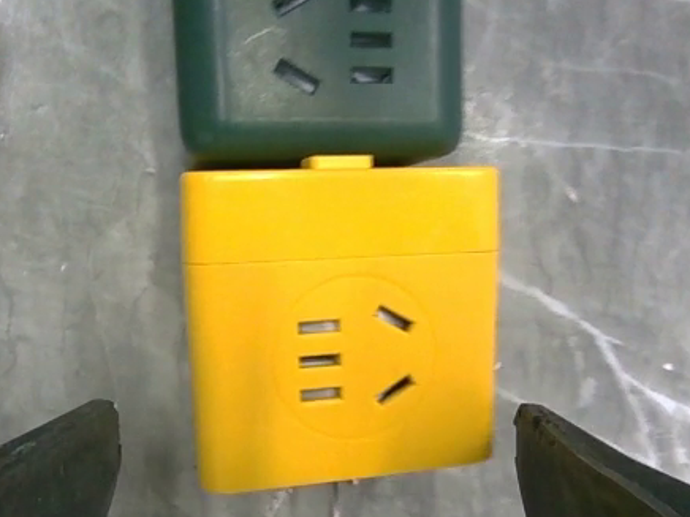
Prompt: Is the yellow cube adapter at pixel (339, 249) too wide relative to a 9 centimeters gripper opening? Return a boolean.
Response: false

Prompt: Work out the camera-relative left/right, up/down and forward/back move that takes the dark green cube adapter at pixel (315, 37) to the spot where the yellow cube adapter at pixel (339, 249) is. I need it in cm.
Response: right: 0 centimeters, down: 4 centimeters and forward: 0 centimeters

